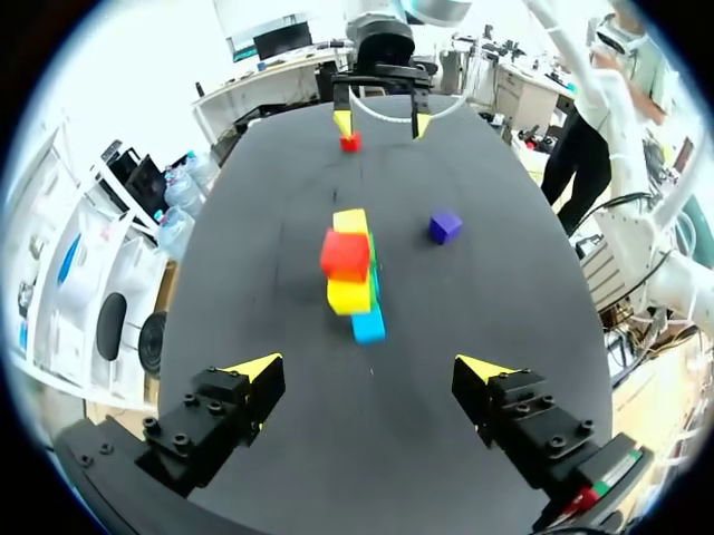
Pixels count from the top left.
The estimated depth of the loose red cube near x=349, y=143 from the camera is 407 mm.
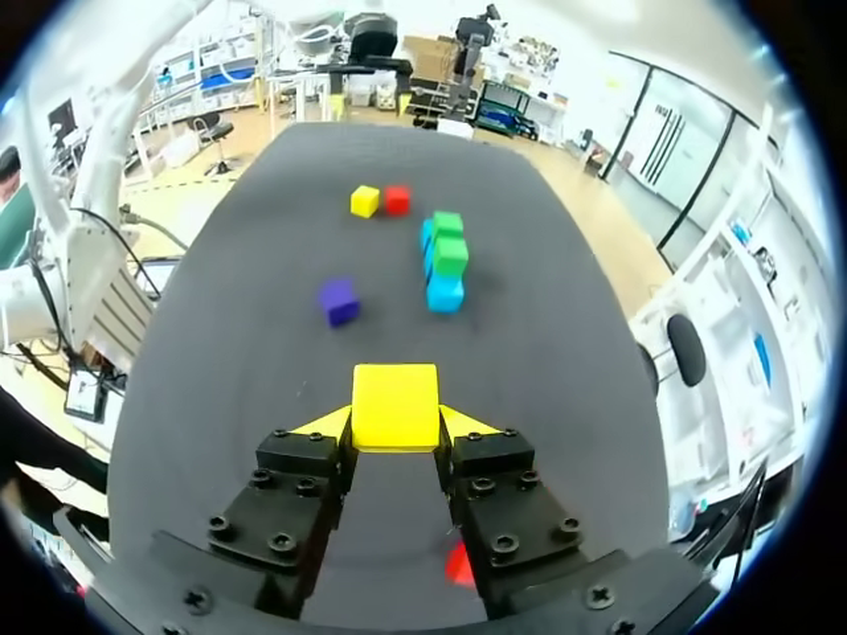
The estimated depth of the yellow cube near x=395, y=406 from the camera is 90 mm.
